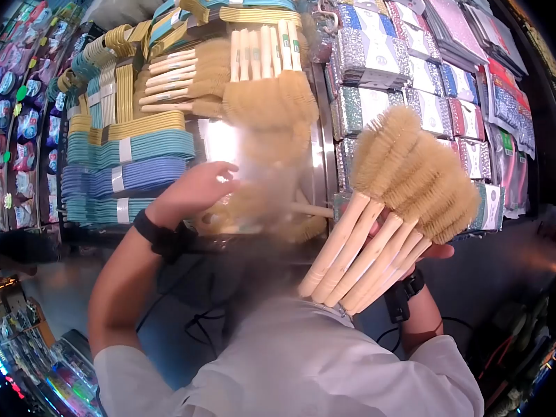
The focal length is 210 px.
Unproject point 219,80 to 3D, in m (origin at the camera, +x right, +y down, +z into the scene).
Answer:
(-0.126, -0.287, 0.402)

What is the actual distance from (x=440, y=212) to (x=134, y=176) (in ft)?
1.841

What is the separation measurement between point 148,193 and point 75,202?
20.8cm

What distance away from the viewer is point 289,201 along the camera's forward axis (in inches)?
17.86

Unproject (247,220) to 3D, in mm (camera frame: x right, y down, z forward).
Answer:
(-67, 27, 475)

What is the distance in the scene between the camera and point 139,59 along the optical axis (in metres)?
0.421

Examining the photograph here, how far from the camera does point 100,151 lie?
1.172ft

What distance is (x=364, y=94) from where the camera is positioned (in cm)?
32.4

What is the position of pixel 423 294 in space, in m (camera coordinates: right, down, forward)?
(0.242, 0.140, 0.269)

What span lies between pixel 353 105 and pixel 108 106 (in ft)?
1.993

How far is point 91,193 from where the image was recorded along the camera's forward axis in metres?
0.363

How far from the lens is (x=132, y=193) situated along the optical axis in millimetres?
405

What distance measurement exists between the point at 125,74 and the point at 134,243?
48.3 centimetres

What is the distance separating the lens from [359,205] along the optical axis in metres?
0.210

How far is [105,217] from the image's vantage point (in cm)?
38.5

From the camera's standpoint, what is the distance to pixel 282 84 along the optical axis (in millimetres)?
372

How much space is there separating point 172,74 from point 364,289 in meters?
0.591

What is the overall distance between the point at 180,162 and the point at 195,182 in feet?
0.761
